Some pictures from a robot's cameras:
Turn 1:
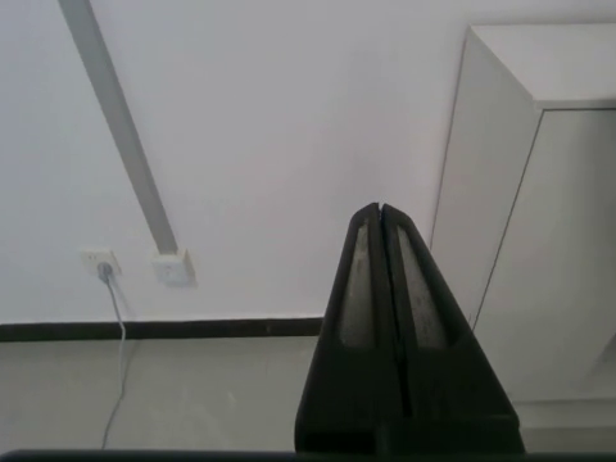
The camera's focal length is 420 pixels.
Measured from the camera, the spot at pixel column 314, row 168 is 0.81 metres away.
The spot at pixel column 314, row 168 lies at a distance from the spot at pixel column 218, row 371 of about 0.61 metres.
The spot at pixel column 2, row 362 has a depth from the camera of 1.19 metres.
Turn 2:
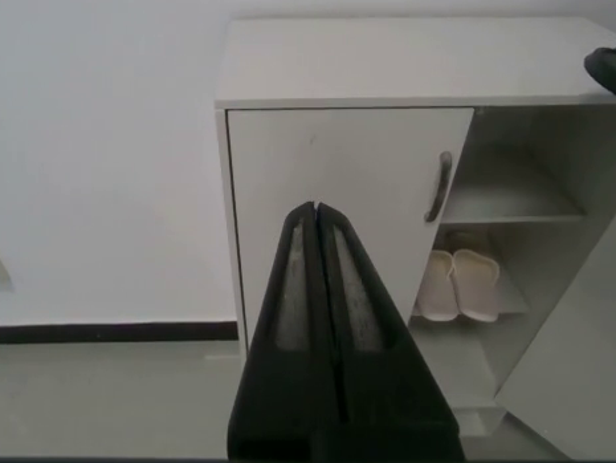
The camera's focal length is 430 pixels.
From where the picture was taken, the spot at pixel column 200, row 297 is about 1.03 metres away.
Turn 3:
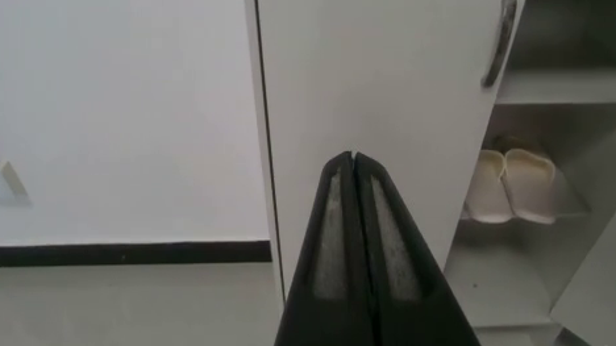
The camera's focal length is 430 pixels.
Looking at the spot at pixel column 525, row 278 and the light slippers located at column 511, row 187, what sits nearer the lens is the light slippers located at column 511, row 187.
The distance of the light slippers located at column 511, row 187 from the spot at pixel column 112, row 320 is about 0.87 metres.
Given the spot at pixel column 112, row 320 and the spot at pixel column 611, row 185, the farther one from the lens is the spot at pixel column 112, row 320.
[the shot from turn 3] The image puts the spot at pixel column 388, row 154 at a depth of 0.50 metres.
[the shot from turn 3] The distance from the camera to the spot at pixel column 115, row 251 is 1.03 metres.
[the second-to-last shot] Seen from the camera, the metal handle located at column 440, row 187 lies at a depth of 0.50 metres.
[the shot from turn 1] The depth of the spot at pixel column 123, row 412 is 1.06 metres.
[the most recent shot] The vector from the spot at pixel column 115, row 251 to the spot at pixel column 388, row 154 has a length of 0.79 metres.
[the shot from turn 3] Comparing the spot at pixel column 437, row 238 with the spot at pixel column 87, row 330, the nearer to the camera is the spot at pixel column 437, row 238.
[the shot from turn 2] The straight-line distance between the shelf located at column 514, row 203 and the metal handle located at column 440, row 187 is 0.24 metres.
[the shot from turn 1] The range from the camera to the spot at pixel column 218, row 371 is 1.10 metres.
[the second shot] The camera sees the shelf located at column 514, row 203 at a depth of 0.68 metres.
